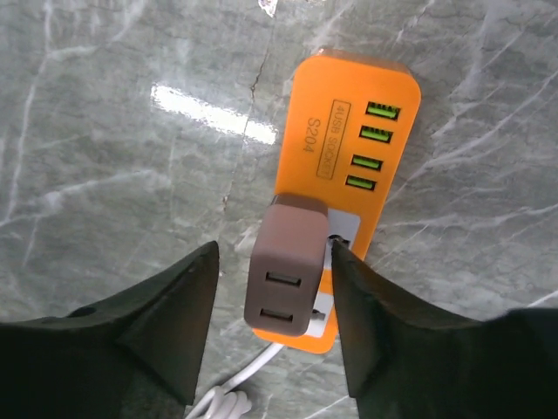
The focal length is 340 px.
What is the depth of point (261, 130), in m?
0.176
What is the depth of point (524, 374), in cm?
3.3
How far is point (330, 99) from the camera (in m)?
0.132
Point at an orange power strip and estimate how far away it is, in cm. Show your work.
Position in the image: (353, 108)
Opposite edges: (286, 128), (396, 167)
Size in pixels = √((396 − 286)² + (167 − 128)²) = 117 px
Real size ≈ 4.8 cm
Depth = focal length × real size / size in pixels = 340 × 4.8 / 117 = 13.9 cm
